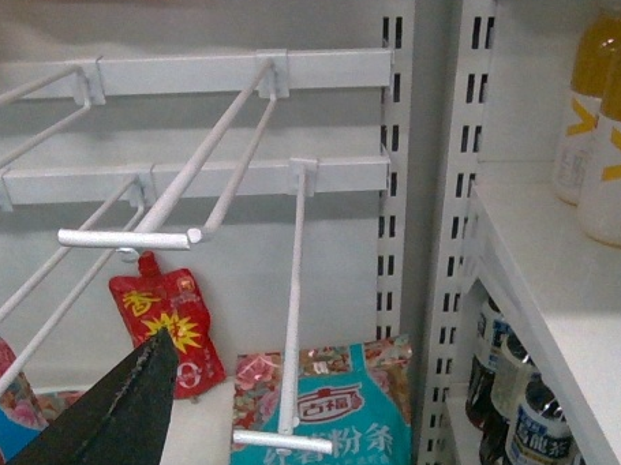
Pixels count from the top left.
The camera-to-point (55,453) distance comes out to 71 mm.
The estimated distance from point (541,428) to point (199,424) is 353 mm.
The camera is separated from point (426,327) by 663 mm.
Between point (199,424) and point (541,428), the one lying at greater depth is point (199,424).
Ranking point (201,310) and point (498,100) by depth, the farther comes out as point (201,310).
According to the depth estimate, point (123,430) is 80 mm from the camera.
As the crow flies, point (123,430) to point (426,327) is 613 mm.
